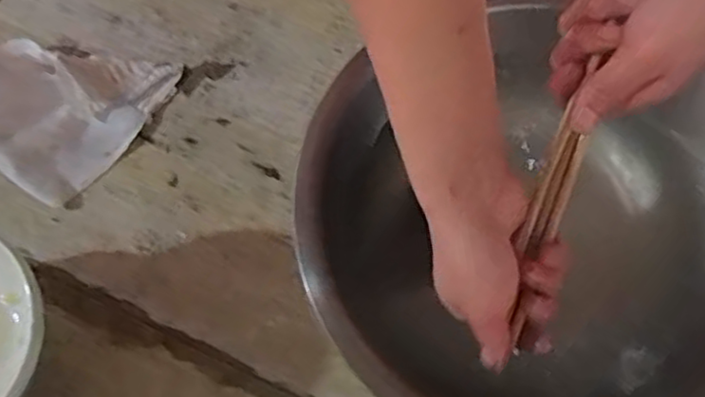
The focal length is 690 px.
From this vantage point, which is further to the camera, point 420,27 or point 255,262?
point 255,262

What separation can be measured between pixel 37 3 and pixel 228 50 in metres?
0.185

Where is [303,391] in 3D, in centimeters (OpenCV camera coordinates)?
(-3.7, 14.1, 51.7)

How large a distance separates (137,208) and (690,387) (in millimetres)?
414

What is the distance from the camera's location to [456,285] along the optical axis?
39.0cm

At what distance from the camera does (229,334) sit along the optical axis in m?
0.531

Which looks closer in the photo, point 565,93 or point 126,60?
point 565,93

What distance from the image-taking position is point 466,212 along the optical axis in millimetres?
375

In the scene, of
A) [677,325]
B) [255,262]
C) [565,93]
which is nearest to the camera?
[565,93]

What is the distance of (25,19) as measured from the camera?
59.9cm

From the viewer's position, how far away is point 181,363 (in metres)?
0.519

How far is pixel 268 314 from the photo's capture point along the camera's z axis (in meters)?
0.536

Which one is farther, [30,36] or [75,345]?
[30,36]

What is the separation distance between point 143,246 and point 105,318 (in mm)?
62

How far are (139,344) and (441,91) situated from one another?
1.043 ft

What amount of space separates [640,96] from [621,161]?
17.1 cm

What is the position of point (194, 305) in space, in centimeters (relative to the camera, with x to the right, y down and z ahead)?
(-12.3, 8.2, 53.7)

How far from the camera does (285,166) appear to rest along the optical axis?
0.575 meters

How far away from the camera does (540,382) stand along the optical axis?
0.501 m

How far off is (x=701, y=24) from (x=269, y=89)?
0.371 meters

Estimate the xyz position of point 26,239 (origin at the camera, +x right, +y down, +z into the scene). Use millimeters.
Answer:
(-268, 33, 563)

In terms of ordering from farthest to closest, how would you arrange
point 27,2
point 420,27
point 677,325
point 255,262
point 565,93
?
point 27,2 > point 255,262 > point 677,325 > point 565,93 > point 420,27

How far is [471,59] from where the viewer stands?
1.146 ft
